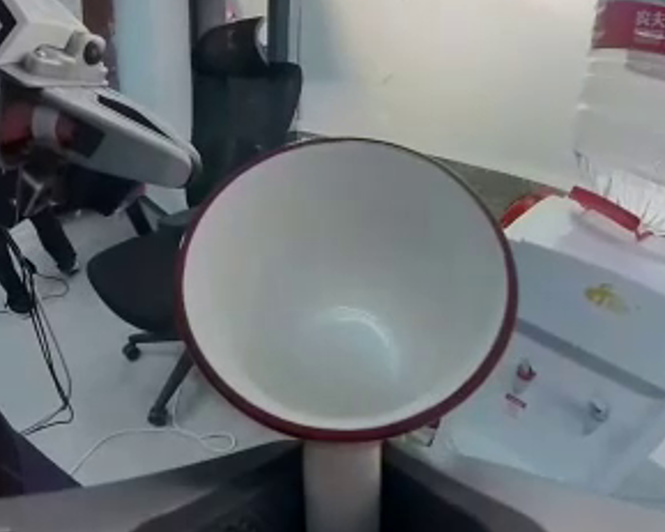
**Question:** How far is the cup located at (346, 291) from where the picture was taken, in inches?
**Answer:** 4.2 in

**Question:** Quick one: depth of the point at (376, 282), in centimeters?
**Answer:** 10.6 cm

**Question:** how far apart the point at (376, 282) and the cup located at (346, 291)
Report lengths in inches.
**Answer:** 0.4 in

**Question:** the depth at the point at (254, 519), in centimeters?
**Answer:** 6.9 cm

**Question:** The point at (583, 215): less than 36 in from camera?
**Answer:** yep

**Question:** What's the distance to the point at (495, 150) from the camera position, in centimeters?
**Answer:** 98.6 cm

